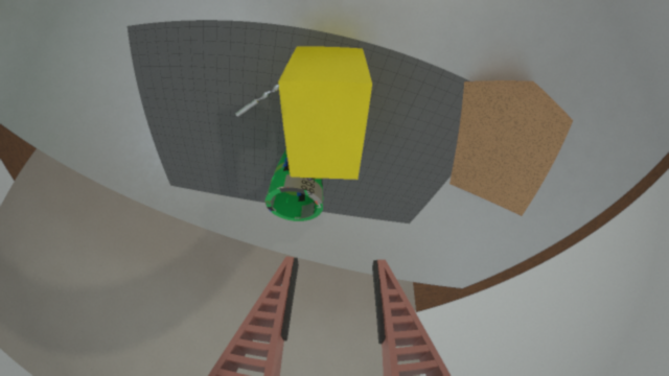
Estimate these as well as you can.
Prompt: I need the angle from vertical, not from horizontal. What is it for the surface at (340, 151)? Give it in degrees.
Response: 90°.

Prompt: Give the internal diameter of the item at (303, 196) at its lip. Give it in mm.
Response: 37 millimetres.

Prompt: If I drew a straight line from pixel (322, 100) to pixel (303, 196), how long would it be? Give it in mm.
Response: 115 millimetres.

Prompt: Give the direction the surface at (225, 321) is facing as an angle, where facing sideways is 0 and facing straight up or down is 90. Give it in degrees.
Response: 0°.

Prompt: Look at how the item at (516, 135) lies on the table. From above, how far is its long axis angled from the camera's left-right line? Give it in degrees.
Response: 77°.

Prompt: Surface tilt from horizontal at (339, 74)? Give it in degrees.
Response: 90°.

